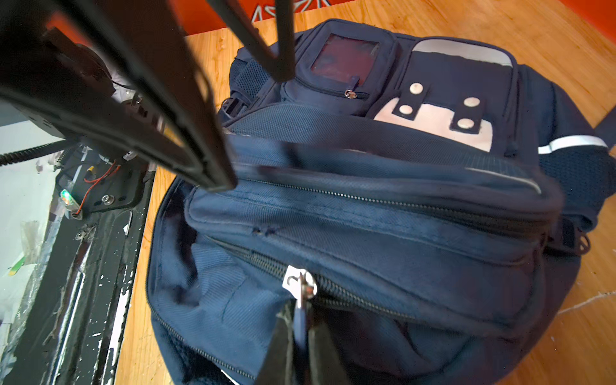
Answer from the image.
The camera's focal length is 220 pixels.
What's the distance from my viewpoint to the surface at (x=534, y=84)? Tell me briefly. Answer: It's roughly 27.4 centimetres from the lens.
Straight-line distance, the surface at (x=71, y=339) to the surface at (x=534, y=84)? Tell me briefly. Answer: That's roughly 61.3 centimetres.
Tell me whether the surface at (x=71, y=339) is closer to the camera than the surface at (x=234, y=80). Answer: Yes.
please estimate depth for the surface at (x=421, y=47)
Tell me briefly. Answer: It's about 30.8 centimetres away.
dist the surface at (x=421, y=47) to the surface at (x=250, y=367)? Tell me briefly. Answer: Estimated: 39.8 centimetres.
